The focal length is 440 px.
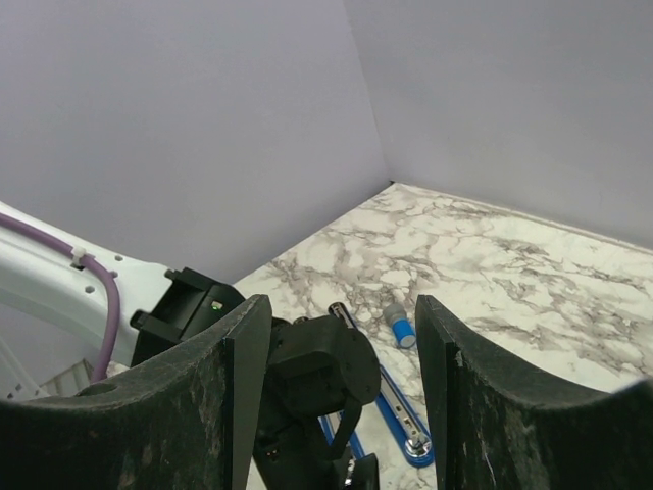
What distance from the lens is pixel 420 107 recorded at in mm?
865

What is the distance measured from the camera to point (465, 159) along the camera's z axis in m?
0.84

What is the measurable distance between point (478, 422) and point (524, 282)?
0.64 meters

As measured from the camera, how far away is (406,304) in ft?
2.23

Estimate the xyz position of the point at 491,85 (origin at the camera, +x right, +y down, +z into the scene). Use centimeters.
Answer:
(27.0, -26.1, 70.5)

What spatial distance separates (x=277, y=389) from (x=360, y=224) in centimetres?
62.8

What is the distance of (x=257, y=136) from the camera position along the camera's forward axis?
0.86m

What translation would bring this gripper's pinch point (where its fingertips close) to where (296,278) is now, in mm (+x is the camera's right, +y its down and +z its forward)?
(-60, 42, 680)

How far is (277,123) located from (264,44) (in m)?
0.14

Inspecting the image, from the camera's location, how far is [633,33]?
19.65 inches

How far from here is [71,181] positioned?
28.15 inches

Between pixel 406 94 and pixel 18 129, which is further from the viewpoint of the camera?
pixel 406 94

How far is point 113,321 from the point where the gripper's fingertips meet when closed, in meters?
0.21

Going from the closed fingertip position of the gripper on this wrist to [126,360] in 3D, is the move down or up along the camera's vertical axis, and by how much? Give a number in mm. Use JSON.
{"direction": "down", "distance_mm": 60}

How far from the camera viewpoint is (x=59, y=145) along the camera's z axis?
69.2 cm

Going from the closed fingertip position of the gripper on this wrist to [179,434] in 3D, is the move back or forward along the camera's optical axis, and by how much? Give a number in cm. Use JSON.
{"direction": "back", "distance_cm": 7.6}

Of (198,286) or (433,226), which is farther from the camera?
(433,226)

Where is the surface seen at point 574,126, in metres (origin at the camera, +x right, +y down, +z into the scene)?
(0.366, -0.175, 0.623)

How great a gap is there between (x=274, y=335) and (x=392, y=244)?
520 millimetres

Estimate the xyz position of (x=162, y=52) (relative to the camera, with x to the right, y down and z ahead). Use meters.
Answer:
(-0.261, -0.309, 0.731)

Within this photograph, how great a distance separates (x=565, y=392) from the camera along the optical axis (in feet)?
0.21

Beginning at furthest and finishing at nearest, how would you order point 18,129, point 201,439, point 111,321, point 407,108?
point 407,108 > point 18,129 > point 111,321 > point 201,439

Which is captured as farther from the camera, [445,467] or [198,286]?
[198,286]

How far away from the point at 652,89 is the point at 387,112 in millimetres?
532

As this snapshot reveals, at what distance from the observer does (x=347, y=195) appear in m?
1.03

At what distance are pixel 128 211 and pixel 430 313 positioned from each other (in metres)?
0.75

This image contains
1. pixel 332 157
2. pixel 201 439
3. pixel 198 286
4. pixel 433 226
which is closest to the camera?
pixel 201 439
